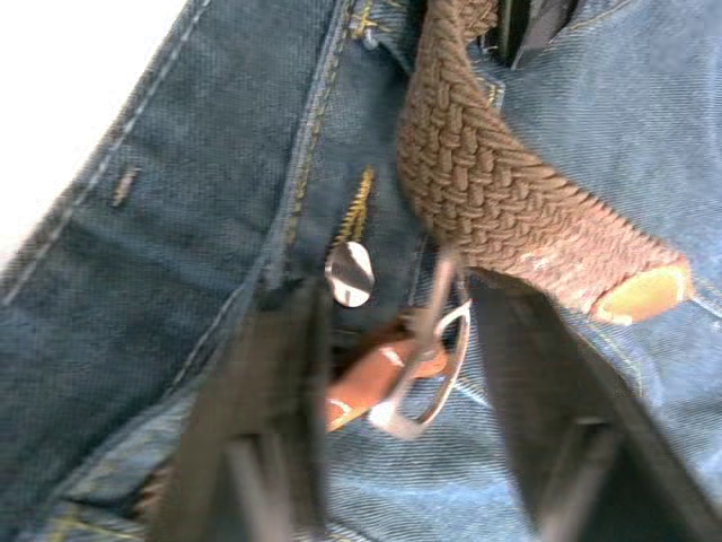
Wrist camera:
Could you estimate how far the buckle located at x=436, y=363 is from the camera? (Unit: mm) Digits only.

108

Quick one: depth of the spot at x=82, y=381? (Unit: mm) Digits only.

82

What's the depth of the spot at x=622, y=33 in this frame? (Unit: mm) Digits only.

148

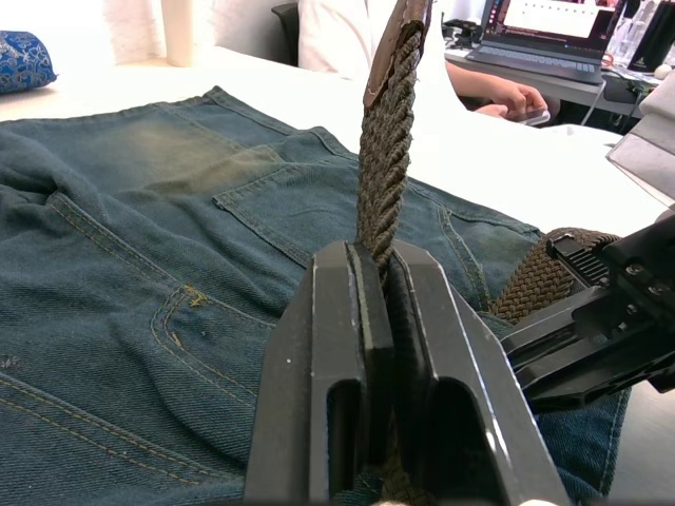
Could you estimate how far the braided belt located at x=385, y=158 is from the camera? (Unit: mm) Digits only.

87

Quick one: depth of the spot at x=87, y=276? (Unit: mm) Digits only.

235

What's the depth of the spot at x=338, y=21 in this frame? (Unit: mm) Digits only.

745

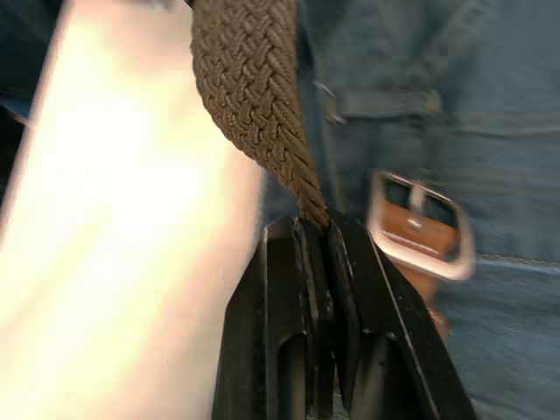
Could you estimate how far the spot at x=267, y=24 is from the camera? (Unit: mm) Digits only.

77

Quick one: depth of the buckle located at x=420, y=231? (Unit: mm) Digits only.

125

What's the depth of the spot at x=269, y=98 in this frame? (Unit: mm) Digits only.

76

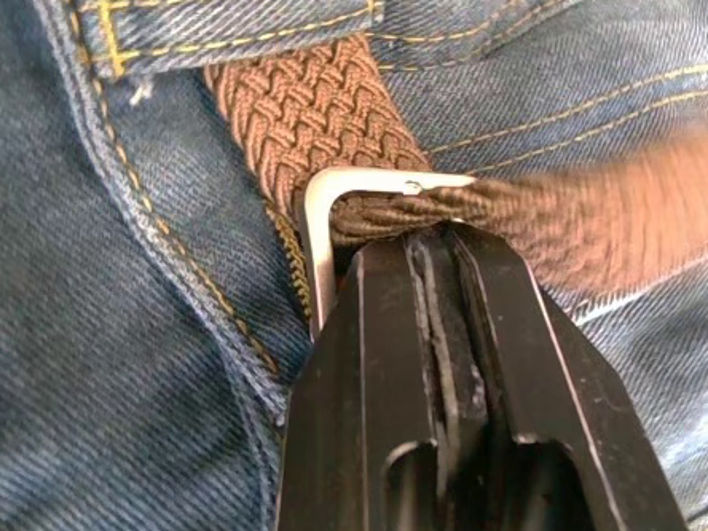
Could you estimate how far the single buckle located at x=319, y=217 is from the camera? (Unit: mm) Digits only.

87

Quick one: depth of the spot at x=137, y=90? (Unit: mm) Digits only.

88

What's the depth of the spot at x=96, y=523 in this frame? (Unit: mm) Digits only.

80

